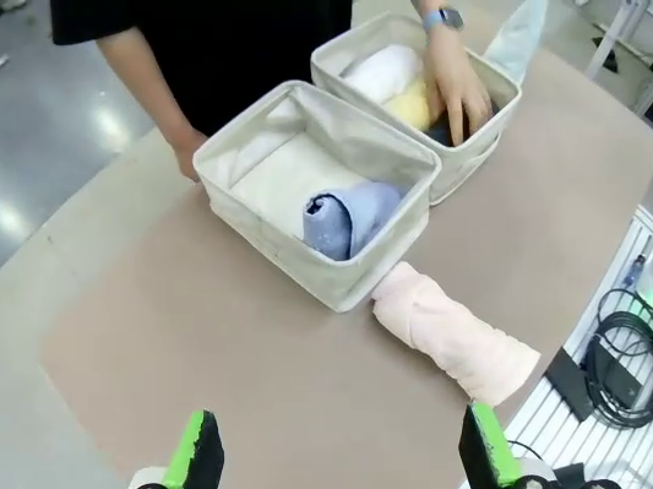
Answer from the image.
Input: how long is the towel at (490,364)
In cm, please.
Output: 22.4 cm
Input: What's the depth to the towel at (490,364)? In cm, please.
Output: 51.4 cm
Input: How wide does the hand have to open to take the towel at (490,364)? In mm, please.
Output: 75 mm
